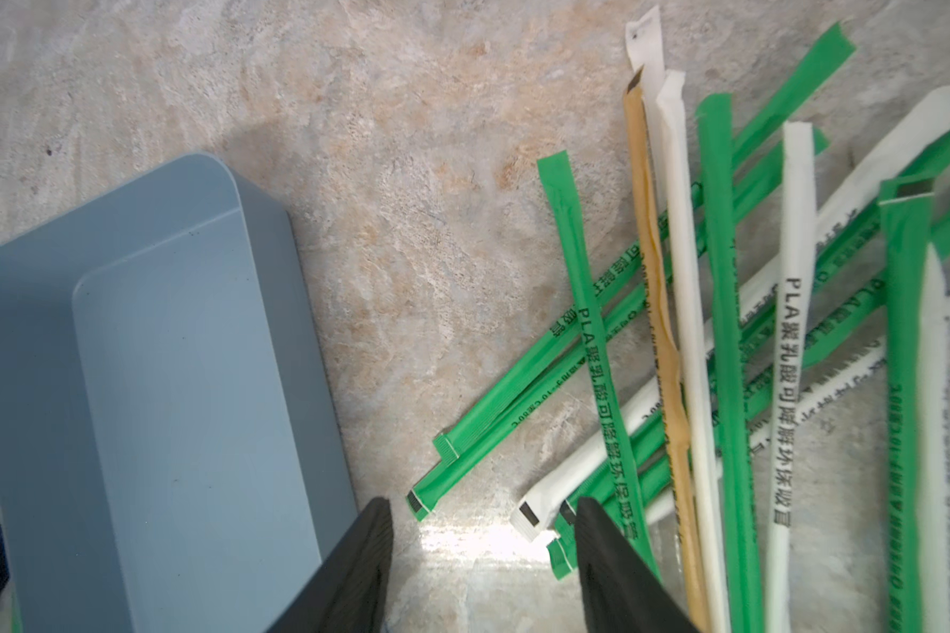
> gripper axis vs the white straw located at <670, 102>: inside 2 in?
nope
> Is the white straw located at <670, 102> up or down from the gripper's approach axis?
up
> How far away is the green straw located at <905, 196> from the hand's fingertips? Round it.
18 cm
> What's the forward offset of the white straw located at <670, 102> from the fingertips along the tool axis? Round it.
11 cm
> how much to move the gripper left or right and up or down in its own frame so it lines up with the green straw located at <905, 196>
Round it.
right 15 cm, up 7 cm
